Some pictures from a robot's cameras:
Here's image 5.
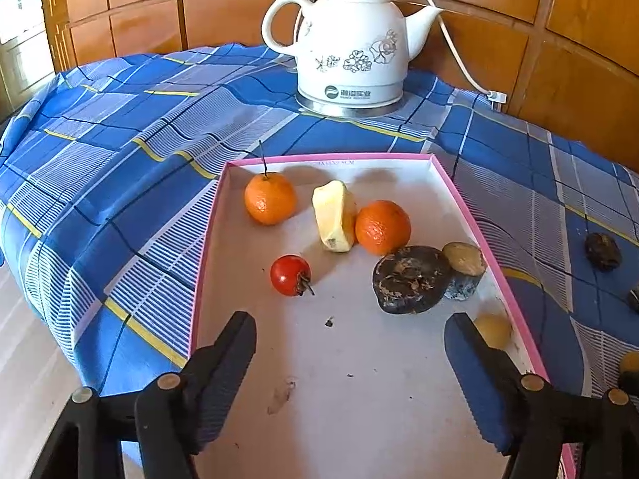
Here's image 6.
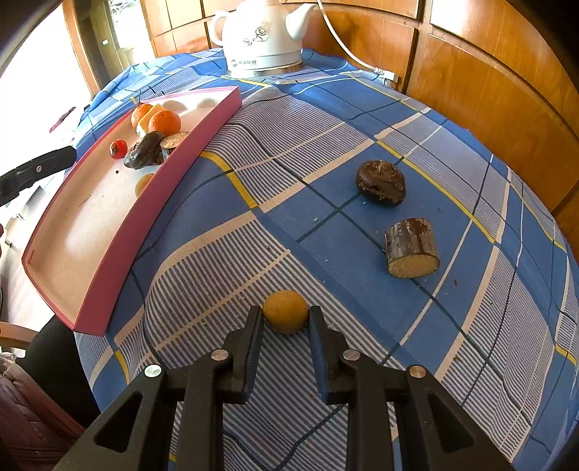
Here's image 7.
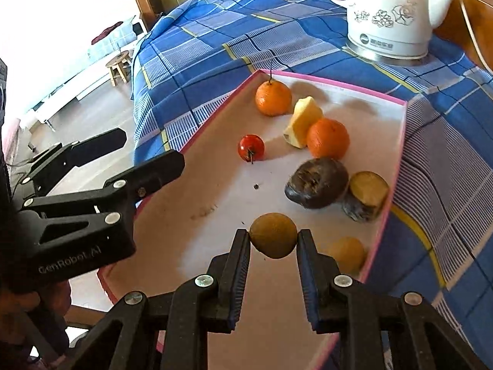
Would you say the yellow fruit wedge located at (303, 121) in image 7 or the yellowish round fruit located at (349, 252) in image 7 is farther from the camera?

yellow fruit wedge

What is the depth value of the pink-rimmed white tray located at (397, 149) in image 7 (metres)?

0.192

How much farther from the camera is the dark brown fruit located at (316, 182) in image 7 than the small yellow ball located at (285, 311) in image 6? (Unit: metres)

0.061

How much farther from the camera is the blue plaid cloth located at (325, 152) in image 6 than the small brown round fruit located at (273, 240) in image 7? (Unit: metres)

0.084

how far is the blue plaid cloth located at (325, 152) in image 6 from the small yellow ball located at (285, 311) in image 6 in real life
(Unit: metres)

0.155

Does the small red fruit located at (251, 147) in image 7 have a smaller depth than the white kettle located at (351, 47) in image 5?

yes

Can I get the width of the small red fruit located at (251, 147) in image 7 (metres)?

0.026

